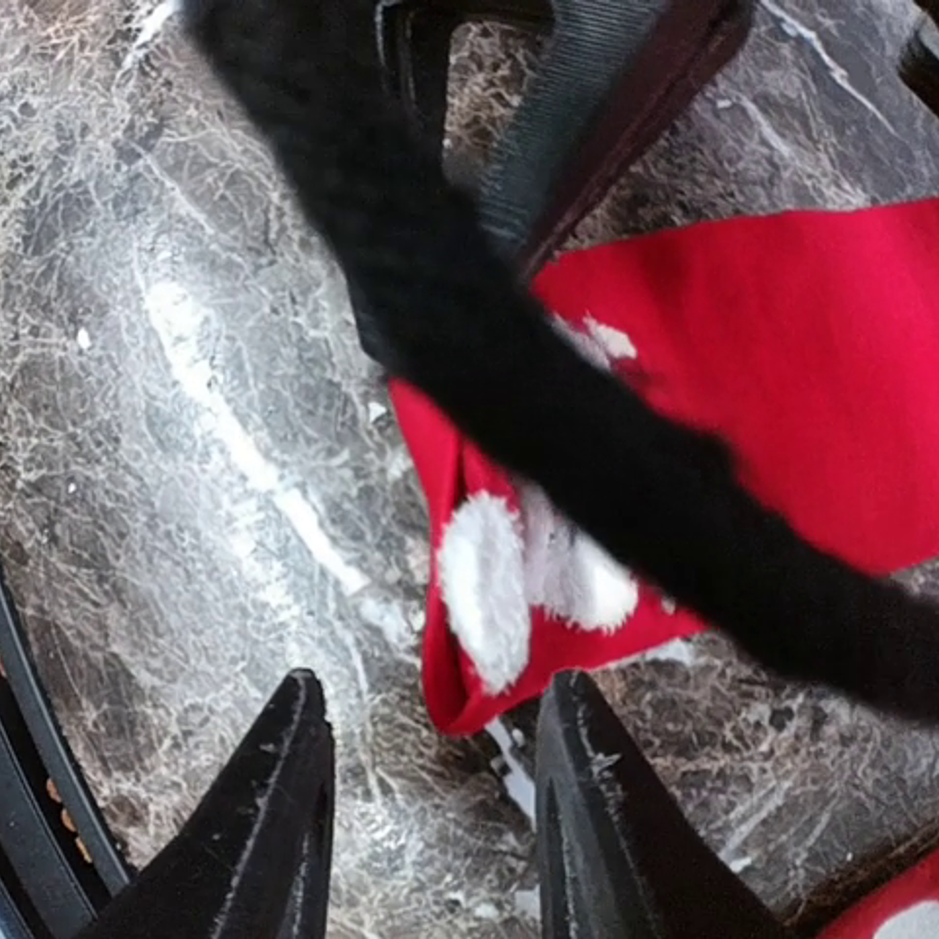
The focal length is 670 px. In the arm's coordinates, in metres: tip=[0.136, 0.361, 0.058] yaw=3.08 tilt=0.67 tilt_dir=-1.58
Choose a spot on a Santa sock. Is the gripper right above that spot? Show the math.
Santa sock: pixel (877, 357)
Spot straight below the gripper: (448, 653)
Gap right in the picture ≈ 0.093 m
Gap up in the picture ≈ 0.057 m
Picture right, in the arm's axes = (cos(yaw), sin(yaw)) = (cos(3.08), sin(3.08)) = (-0.998, 0.062)
Picture up, in the arm's axes = (-sin(yaw), cos(yaw)) = (-0.062, -0.998)
Move = gap right * picture right + gap up * picture up = 0.093 * (-0.998, 0.062) + 0.057 * (-0.062, -0.998) = (-0.096, -0.051) m
Goal = tip + move = (0.136, 0.361) + (-0.096, -0.051) = (0.040, 0.310) m
Distance to move = sqrt((-0.096)^2 + (-0.051)^2) = 0.109 m
Lined up (within 0.02 m)? 0.109 >= 0.02, so no
